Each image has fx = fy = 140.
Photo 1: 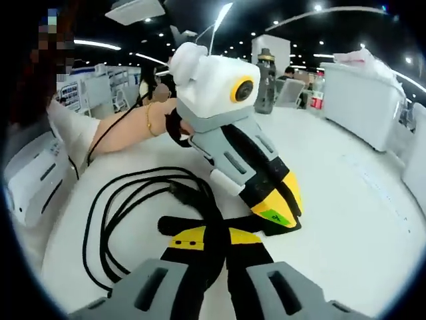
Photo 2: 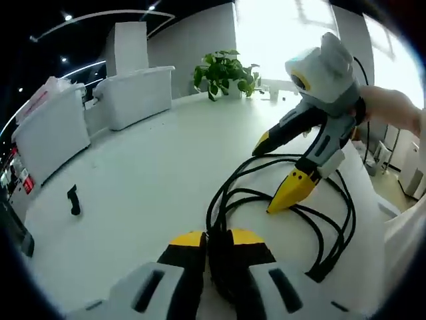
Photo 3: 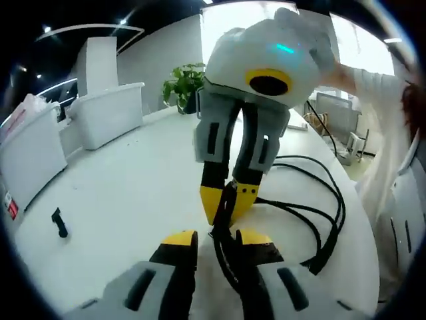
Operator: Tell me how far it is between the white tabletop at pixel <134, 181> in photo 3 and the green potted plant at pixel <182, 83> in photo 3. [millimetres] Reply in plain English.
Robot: Going straight from the white tabletop at pixel <134, 181> in photo 3 to the green potted plant at pixel <182, 83> in photo 3 covers 680 millimeters.
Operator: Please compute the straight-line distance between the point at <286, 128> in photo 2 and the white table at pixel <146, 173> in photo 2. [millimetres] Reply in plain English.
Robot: The Euclidean distance from the point at <286, 128> in photo 2 to the white table at pixel <146, 173> in photo 2 measures 235 millimeters.
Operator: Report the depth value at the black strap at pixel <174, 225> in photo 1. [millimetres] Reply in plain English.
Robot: The black strap at pixel <174, 225> in photo 1 appears at a camera distance of 120 millimeters.
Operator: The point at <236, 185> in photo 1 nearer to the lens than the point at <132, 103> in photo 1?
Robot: yes
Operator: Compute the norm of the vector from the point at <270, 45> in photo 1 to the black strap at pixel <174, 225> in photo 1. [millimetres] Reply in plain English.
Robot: distance from the point at <270, 45> in photo 1 to the black strap at pixel <174, 225> in photo 1 is roughly 5108 millimeters
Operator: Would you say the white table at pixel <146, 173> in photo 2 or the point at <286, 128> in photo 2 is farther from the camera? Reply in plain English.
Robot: Of the white table at pixel <146, 173> in photo 2 and the point at <286, 128> in photo 2, the more remote from the camera is the white table at pixel <146, 173> in photo 2.
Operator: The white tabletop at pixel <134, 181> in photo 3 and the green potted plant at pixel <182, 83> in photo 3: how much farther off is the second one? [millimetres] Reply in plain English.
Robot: Relative to the white tabletop at pixel <134, 181> in photo 3, the green potted plant at pixel <182, 83> in photo 3 is further back by 472 millimeters.
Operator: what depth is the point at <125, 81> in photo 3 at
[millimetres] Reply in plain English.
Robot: Judging by eye, the point at <125, 81> in photo 3 is 2589 millimeters from the camera.
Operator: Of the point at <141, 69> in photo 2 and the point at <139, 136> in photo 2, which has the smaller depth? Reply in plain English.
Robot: Of the point at <141, 69> in photo 2 and the point at <139, 136> in photo 2, the camera is closer to the point at <139, 136> in photo 2.
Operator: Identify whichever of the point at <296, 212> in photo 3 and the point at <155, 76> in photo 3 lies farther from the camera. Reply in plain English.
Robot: Of the two, the point at <296, 212> in photo 3 and the point at <155, 76> in photo 3, the farther is the point at <155, 76> in photo 3.
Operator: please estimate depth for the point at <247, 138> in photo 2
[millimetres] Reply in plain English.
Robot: Seen from the camera, the point at <247, 138> in photo 2 lies at a depth of 303 millimeters.
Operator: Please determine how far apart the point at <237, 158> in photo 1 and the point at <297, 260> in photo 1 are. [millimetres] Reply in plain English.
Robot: The point at <237, 158> in photo 1 and the point at <297, 260> in photo 1 are 115 millimeters apart.
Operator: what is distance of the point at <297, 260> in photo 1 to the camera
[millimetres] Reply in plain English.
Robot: Seen from the camera, the point at <297, 260> in photo 1 lies at a depth of 90 millimeters.
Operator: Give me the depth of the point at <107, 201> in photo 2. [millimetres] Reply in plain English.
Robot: The camera sees the point at <107, 201> in photo 2 at a depth of 169 millimeters.
